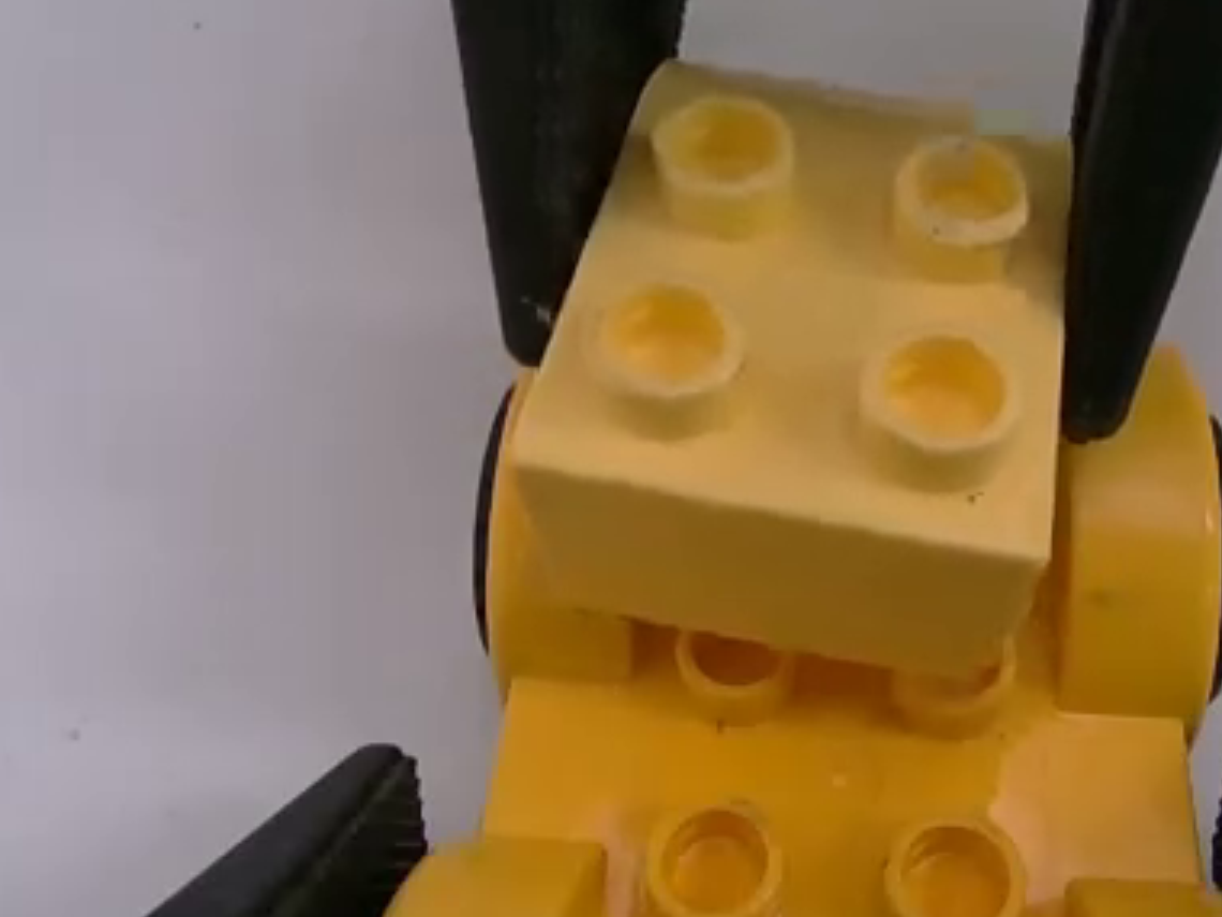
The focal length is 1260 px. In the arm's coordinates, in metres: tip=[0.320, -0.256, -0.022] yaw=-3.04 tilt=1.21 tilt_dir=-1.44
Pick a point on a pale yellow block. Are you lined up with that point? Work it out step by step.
Pale yellow block: at (802, 345)
Spot straight below the gripper: (802, 809)
Error right in the picture ≈ 0.002 m
Error up in the picture ≈ 0.014 m
Picture right, in the arm's axes = (cos(yaw), sin(yaw)) = (cos(-3.04), sin(-3.04)) = (-0.995, -0.101)
Picture up, in the arm's axes = (-sin(yaw), cos(yaw)) = (0.101, -0.995)
Move = error right · picture right + error up · picture up = 0.002 · (-0.995, -0.101) + 0.014 · (0.101, -0.995) = (-0.001, -0.014) m
Target = tip + move = (0.320, -0.256) + (-0.001, -0.014) = (0.319, -0.270) m
Distance to move = √((-0.001)² + (-0.014)²) = 0.014 m
Lined up (within 0.02 m)? 0.014 < 0.02, so yes
